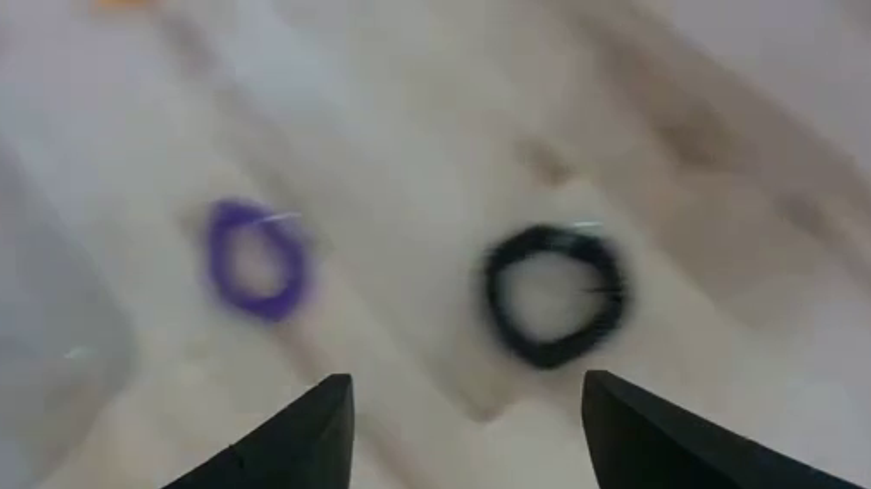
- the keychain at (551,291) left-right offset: 3.4 cm to the right
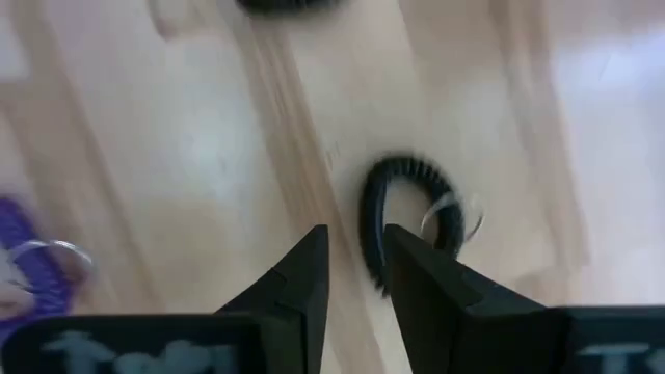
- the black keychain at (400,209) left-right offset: 1.7 cm to the right
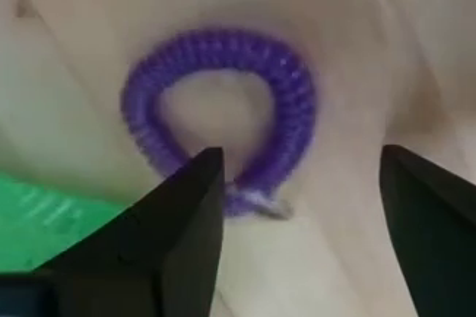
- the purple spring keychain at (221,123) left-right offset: 2.3 cm to the left
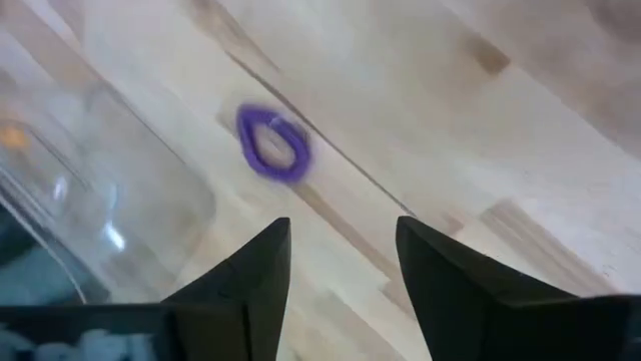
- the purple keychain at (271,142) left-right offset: 4.1 cm to the left
